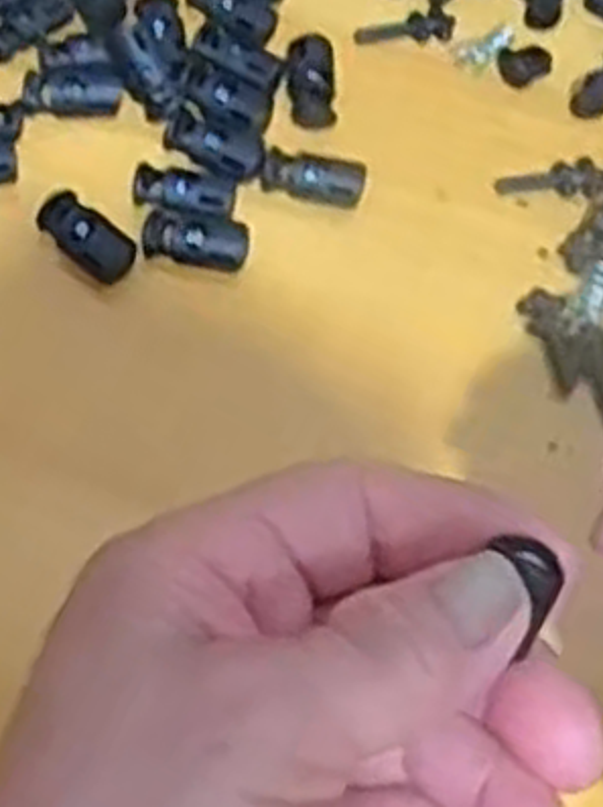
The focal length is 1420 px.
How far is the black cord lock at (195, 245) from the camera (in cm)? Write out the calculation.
Edge pixels: (142, 230), (249, 249)
Physical size ~ 2.8 cm
Size in pixels = sqrt((249 - 142)**2 + (249 - 230)**2) = 109 px
Depth = focal length * physical size / size in pixels = 1420 * 2.8 / 109 = 36.5 cm
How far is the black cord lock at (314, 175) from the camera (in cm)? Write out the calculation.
Edge pixels: (262, 168), (365, 187)
Physical size ~ 2.8 cm
Size in pixels = sqrt((365 - 262)**2 + (187 - 168)**2) = 105 px
Depth = focal length * physical size / size in pixels = 1420 * 2.8 / 105 = 37.9 cm
